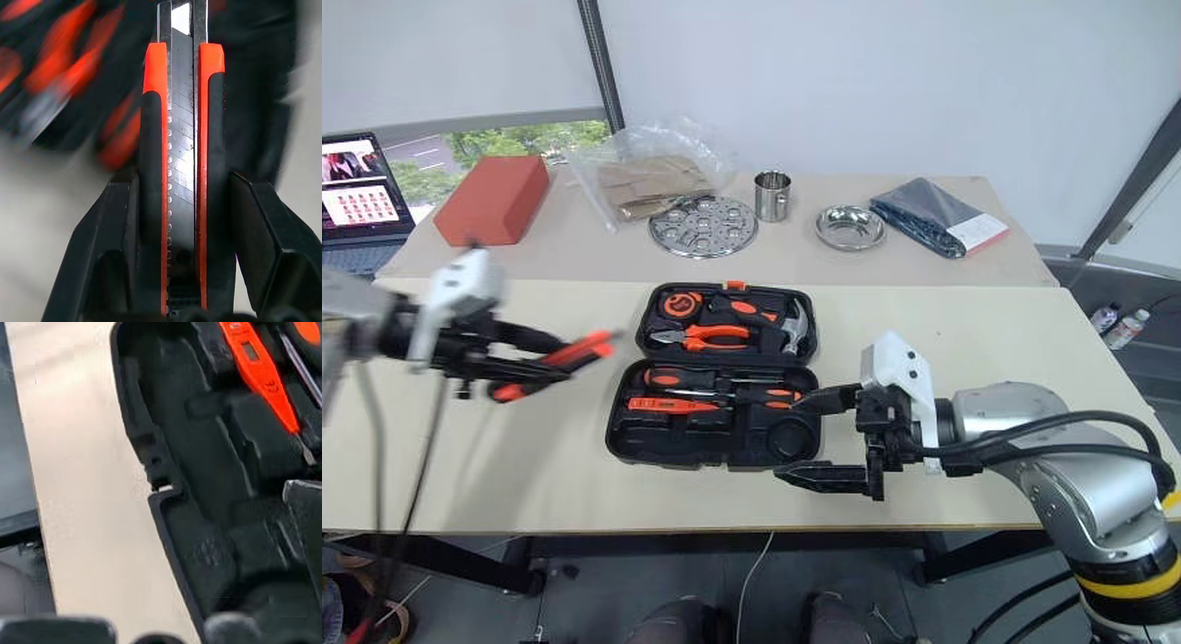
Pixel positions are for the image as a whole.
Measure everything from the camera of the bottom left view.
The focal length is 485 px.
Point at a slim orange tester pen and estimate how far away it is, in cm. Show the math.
Pixel: (253, 360)
Endpoints: (242, 377), (273, 361)
Apparent span = √((273 − 242)² + (377 − 361)²) = 35 px
Actual span ≈ 1.9 cm
Distance = focal length × actual span / apparent span = 485 × 1.9 / 35 = 26.3 cm
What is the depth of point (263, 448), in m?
0.224
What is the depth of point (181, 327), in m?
0.291
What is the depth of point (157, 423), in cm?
25.4
